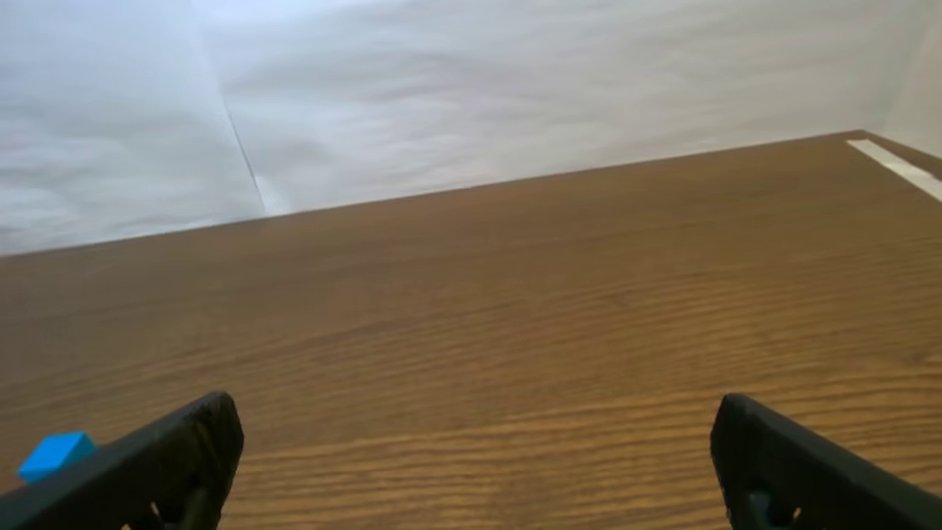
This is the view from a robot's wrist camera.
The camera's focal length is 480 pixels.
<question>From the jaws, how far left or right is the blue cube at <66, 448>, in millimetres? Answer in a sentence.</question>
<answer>The TCP must translate sideways to align with the blue cube at <66, 448>, by 259 millimetres left.</answer>
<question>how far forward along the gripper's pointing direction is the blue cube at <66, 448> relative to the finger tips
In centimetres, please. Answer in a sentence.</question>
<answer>The approach-axis offset between the TCP and the blue cube at <66, 448> is 13.6 centimetres.</answer>
